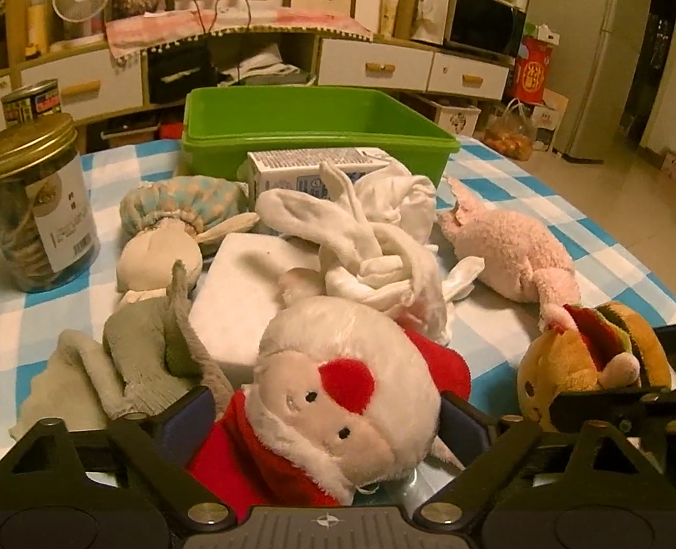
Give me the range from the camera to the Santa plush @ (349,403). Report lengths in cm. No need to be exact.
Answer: It's about 12 centimetres away.
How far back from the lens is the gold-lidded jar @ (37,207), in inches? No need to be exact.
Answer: Roughly 8 inches from the viewpoint.
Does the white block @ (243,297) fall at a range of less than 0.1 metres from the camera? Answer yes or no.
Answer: no
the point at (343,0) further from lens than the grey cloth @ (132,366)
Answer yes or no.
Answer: yes
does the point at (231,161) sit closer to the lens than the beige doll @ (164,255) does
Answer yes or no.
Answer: no
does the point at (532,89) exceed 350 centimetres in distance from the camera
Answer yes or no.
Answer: no
